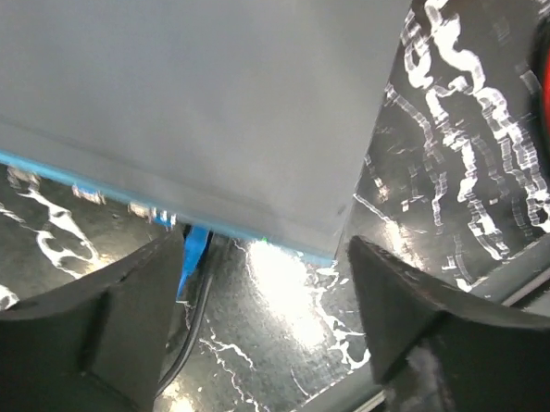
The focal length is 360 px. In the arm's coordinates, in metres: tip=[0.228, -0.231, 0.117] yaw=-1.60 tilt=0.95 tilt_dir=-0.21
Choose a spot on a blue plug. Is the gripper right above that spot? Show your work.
Blue plug: pixel (195, 242)
Going straight down, the gripper lands at: (241, 236)
Error right in the image ≈ -0.024 m
Error up in the image ≈ -0.006 m
Image right, in the arm's axes = (cos(yaw), sin(yaw)) = (cos(-1.60), sin(-1.60)) = (-0.029, -1.000)
Image up, in the arm's axes = (-sin(yaw), cos(yaw)) = (1.000, -0.029)
Move = error right × image right + error up × image up = -0.024 × (-0.029, -1.000) + (-0.006) × (1.000, -0.029) = (-0.005, 0.024) m
Goal = tip + move = (0.228, -0.231) + (-0.005, 0.024) = (0.223, -0.207) m
Distance to move = √((-0.005)² + 0.024²) = 0.025 m
Lined up (within 0.02 m)? 0.025 ≥ 0.02, so no
